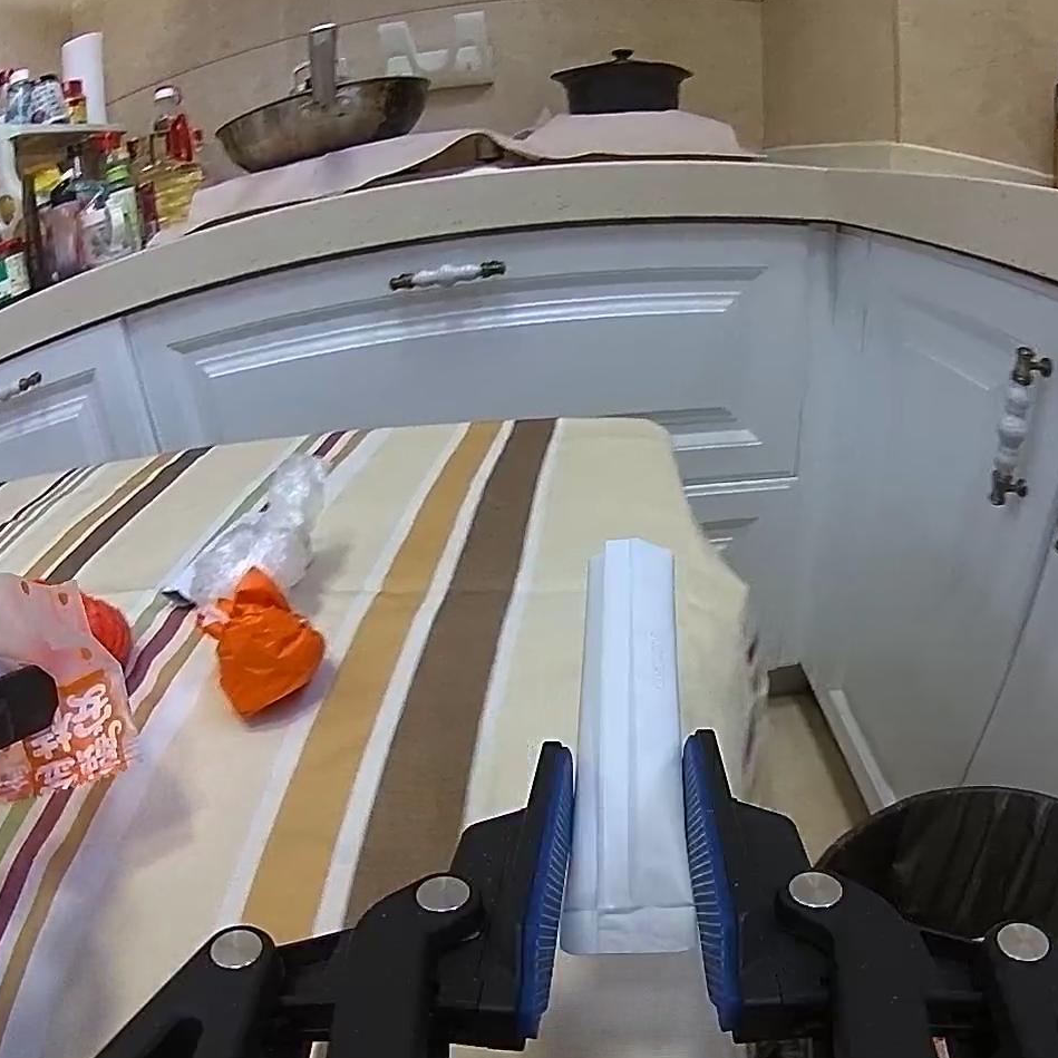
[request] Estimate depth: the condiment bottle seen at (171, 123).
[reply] 67 cm
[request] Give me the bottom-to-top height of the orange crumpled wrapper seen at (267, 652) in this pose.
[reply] 4 cm
